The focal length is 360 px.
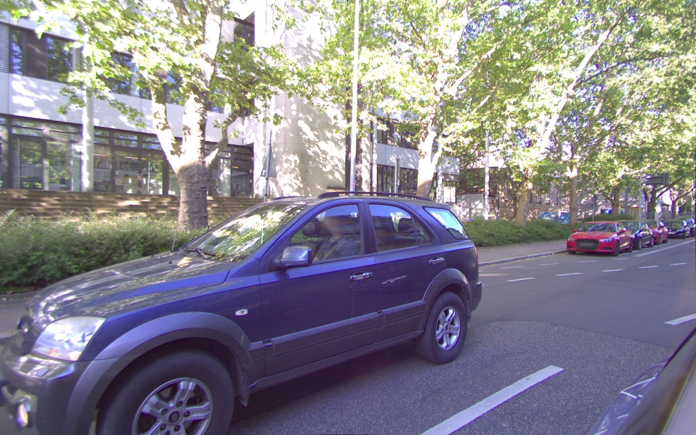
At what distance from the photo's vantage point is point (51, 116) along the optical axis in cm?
1629

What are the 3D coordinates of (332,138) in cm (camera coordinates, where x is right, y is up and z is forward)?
(-63, 408, 2045)

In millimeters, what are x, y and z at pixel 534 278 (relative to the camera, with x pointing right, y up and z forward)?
(4679, -1537, 8827)

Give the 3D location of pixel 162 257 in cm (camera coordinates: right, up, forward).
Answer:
(-135, -32, 268)

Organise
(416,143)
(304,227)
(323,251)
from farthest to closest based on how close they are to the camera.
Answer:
1. (416,143)
2. (323,251)
3. (304,227)

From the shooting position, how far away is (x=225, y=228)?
11.0ft

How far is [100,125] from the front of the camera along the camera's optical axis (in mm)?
17455

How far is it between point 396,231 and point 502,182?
43.3 m

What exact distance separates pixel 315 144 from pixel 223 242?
56.6ft

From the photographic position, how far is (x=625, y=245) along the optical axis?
15166mm

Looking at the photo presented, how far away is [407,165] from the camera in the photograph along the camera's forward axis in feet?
105

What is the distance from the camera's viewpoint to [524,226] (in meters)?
19.1

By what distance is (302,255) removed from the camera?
414 cm

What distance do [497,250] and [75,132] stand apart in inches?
791

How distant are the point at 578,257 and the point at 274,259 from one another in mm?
13770

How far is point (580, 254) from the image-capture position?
14.9m

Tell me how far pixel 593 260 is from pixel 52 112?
2315 centimetres

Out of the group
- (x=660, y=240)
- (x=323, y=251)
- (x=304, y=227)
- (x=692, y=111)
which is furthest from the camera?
(x=692, y=111)

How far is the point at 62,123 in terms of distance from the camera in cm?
1671

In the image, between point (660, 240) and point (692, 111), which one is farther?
point (692, 111)

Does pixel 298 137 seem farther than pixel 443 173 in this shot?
No

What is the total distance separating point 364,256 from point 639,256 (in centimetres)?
1437

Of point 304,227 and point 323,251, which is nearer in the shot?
point 304,227
